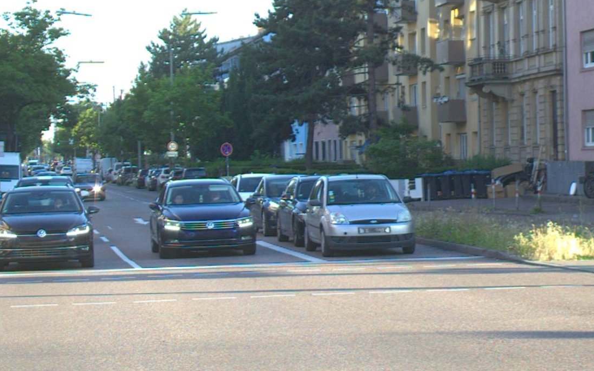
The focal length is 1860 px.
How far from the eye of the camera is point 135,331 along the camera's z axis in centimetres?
1499

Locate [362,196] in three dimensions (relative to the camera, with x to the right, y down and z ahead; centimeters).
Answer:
(116, 19, 3300)

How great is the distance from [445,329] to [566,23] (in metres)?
57.7

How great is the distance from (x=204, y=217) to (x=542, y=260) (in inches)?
415

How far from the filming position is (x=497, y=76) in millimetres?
78452

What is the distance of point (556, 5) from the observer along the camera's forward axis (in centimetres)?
7279

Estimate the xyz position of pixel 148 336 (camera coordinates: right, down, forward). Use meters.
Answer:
(-1.15, 1.16, 14.48)

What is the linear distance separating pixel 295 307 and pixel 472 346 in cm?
409

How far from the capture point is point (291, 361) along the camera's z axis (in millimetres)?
12495

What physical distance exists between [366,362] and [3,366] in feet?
8.01

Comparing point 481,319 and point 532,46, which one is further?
point 532,46

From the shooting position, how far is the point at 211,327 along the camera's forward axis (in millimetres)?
15288

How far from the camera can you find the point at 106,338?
1459cm

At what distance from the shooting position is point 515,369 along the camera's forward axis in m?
11.7

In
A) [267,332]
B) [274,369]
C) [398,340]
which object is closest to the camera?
[274,369]

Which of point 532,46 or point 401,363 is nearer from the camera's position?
point 401,363

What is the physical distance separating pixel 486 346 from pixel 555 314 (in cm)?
286

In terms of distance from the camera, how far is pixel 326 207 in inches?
1303

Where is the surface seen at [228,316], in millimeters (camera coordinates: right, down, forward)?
(-605, 1152, 16533)

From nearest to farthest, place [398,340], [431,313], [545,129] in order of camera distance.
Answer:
[398,340] → [431,313] → [545,129]

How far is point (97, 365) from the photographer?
12365mm

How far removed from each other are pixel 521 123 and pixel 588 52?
9.97 m

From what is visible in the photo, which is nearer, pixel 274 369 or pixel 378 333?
pixel 274 369
